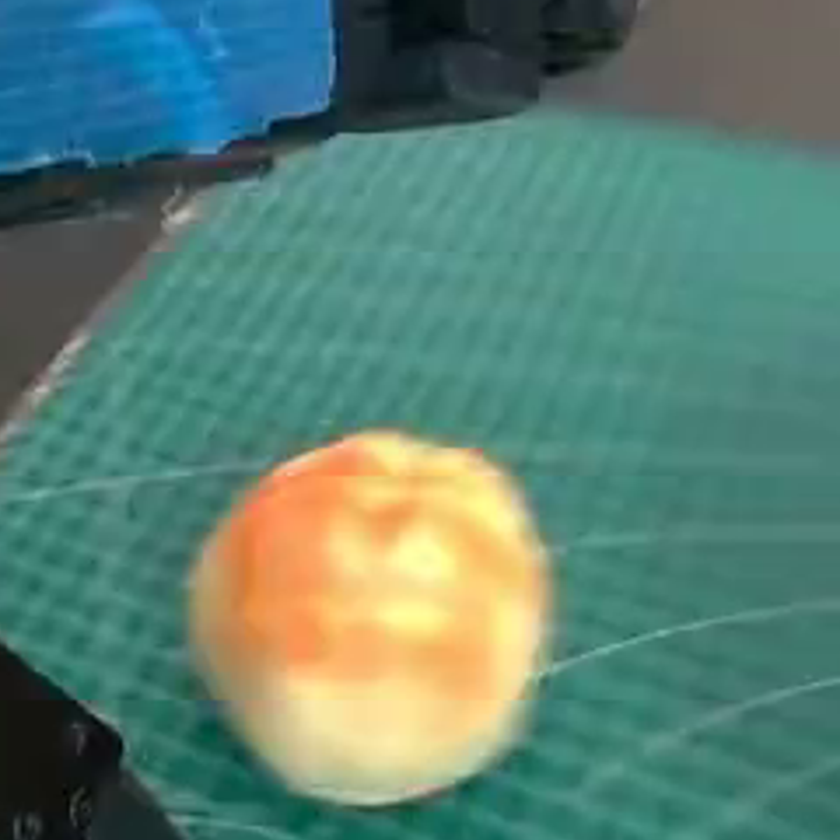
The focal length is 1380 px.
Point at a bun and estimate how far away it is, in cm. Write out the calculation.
Position in the image: (376, 610)
Edges: (215, 701), (541, 538)
Size in pixels = sqrt((541 - 215)^2 + (701 - 538)^2) = 364 px
Real size ≈ 7.5 cm
Depth = focal length * real size / size in pixels = 1380 * 7.5 / 364 = 28.4 cm
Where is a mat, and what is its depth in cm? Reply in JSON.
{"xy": [796, 537], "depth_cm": 32.1}
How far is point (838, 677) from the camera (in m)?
0.294
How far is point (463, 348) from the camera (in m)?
0.375
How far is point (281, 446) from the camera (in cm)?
35.5
